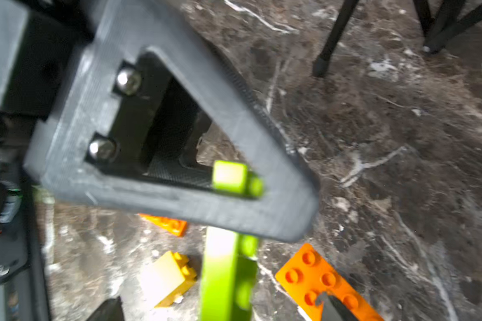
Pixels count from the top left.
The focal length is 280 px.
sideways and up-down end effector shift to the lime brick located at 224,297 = Right by 0.2 centimeters, up by 1.2 centimeters.
